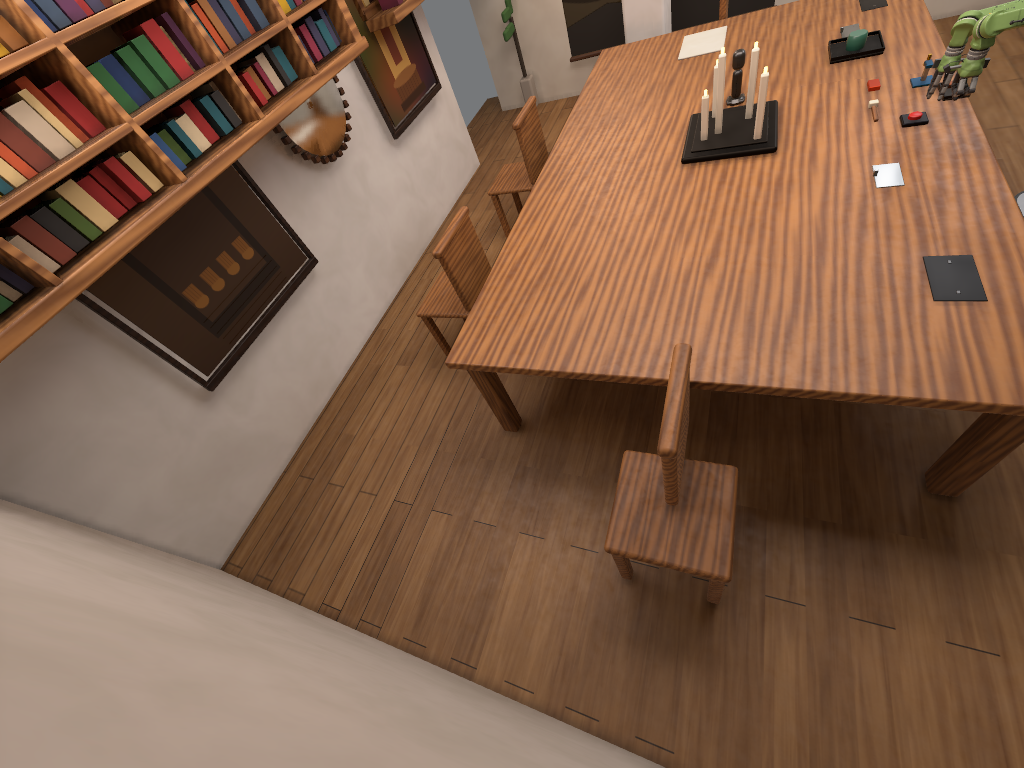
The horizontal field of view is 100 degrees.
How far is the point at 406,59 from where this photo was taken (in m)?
3.68

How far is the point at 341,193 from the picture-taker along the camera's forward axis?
330.3 cm

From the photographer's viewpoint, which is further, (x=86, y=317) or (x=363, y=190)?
(x=363, y=190)

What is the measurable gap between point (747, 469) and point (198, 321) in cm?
300.7

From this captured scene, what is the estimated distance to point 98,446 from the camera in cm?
212.2

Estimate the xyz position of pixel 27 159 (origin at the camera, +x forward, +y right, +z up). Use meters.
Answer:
(1.459, -1.643, 0.761)

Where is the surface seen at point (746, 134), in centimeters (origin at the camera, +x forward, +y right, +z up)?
(238.0, 129.7, 138.0)

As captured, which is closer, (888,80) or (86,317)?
(86,317)

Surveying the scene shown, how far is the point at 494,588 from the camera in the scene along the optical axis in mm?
2128

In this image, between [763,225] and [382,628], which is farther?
[382,628]

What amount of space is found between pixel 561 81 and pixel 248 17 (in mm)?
4191

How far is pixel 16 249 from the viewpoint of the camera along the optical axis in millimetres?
1401

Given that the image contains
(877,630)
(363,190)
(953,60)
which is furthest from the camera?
(363,190)

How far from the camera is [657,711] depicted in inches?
65.55

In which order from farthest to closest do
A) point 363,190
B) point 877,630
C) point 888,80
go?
point 363,190
point 888,80
point 877,630

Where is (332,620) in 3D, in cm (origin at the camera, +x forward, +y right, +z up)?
(224.4, -93.6, -123.3)

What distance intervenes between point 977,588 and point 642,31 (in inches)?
181.92

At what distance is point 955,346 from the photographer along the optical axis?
4.614 ft

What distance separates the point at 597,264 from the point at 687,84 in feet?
6.29

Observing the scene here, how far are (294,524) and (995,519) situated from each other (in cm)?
347.3

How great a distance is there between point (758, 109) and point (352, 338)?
10.072 feet

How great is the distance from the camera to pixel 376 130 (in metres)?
3.57

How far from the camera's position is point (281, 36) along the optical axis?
2.21m
